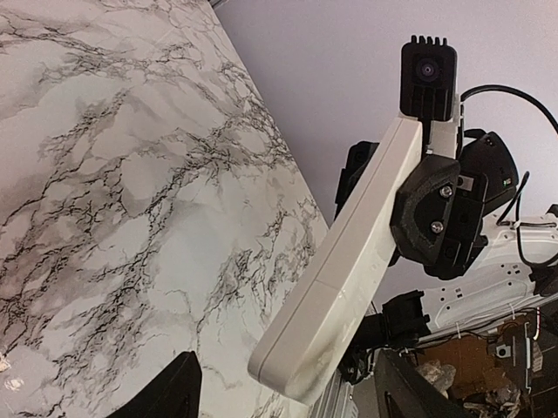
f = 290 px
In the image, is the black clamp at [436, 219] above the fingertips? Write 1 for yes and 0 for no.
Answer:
1
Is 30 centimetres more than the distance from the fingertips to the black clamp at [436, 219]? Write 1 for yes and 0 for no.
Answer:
1
